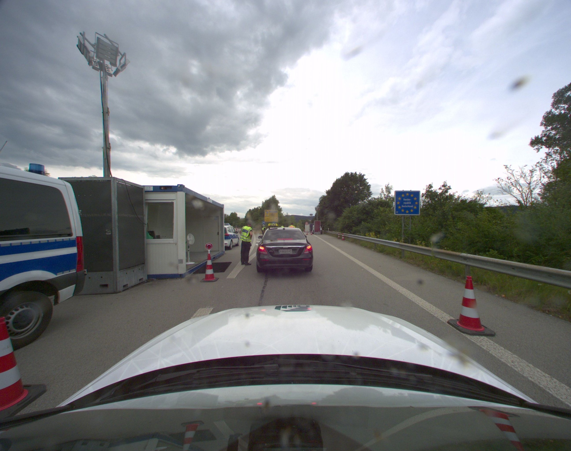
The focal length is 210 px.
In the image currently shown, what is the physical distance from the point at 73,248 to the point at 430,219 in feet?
52.6

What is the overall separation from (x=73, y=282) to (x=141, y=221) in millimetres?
3055

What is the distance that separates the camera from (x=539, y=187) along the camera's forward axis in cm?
889

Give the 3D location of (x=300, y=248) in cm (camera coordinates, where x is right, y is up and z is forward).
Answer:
(31, -70, 626)

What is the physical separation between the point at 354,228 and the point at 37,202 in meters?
22.1

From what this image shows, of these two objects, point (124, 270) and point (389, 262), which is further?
point (389, 262)

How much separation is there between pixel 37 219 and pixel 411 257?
11276 mm

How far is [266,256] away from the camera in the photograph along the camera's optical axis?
6.17 m

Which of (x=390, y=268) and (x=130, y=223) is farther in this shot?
(x=390, y=268)

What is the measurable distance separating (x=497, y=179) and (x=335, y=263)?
9022 millimetres

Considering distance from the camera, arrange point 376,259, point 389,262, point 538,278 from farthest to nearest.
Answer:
point 376,259, point 389,262, point 538,278

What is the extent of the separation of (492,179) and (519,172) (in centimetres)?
94

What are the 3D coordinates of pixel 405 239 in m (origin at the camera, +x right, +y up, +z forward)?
(7.38, -0.94, 13.58)

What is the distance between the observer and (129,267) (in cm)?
542

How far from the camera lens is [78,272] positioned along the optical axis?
3482 mm

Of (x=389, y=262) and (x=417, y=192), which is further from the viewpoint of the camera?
(x=417, y=192)

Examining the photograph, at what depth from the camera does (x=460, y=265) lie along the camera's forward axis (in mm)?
6574

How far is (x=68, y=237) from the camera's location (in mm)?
3351

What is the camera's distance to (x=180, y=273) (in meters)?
6.43

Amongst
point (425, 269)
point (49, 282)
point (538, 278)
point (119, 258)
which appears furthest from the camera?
point (425, 269)

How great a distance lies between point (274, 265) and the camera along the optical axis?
20.3 ft

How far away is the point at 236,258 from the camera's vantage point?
402 inches

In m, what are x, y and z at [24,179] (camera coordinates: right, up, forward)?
(-3.58, 0.59, 2.88)
